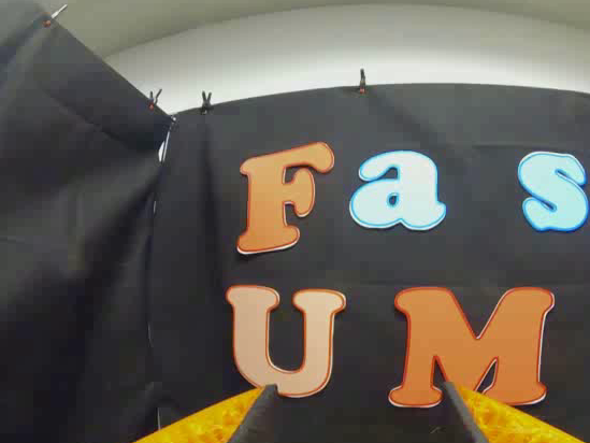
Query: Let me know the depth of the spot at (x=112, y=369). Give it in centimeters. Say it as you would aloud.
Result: fifty-seven centimetres
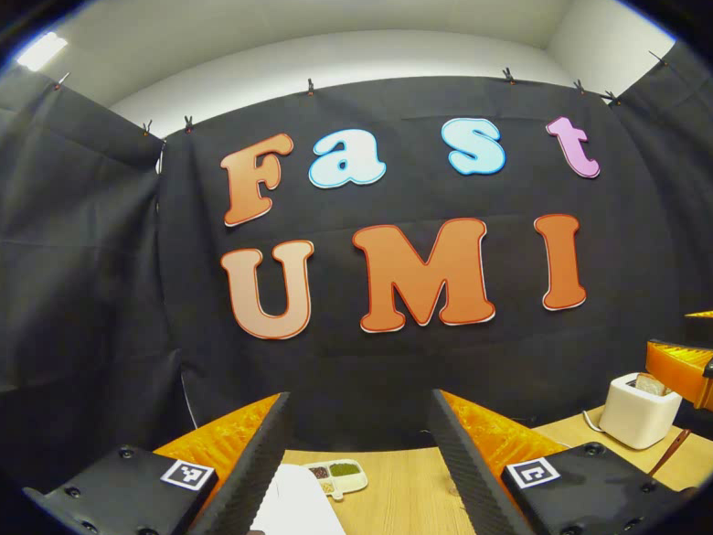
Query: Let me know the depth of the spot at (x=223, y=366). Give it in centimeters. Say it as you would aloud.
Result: eighty-eight centimetres
